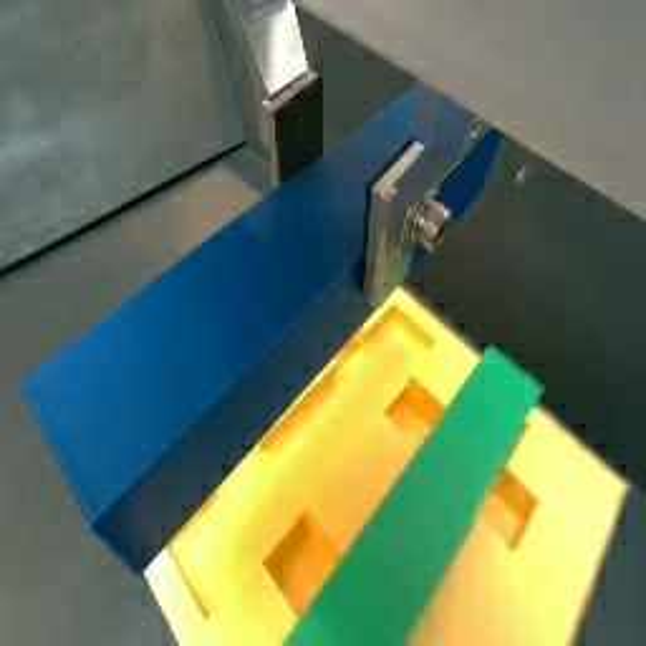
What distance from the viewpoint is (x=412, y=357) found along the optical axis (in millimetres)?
296

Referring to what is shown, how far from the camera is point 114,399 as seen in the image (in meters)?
0.093

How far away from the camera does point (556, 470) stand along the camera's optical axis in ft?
0.797

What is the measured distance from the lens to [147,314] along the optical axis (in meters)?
0.106

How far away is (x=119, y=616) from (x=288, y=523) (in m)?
0.114

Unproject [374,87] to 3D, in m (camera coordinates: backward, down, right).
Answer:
(-0.369, -0.166, 0.055)

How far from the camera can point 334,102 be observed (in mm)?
404

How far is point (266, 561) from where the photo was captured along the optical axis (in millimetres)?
217

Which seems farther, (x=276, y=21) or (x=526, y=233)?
(x=526, y=233)

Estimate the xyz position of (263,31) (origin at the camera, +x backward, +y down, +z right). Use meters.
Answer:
(-0.120, -0.067, -0.016)

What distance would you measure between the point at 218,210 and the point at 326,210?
33.7 cm

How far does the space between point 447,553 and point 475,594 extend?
0.118ft

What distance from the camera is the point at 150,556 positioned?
0.342ft

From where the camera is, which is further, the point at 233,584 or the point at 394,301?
the point at 394,301

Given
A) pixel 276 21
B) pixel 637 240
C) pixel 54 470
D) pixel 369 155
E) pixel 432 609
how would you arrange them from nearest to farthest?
1. pixel 276 21
2. pixel 369 155
3. pixel 432 609
4. pixel 637 240
5. pixel 54 470

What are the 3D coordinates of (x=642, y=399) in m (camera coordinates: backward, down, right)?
(-0.281, 0.042, 0.235)

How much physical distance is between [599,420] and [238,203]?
0.378 metres

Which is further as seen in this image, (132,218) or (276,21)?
(132,218)

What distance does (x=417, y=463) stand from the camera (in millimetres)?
210

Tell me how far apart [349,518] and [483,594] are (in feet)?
0.245

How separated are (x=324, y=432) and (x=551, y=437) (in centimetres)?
14.8

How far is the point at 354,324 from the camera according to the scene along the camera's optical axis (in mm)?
141

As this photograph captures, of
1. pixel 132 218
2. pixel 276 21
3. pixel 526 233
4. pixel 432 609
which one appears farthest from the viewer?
pixel 132 218
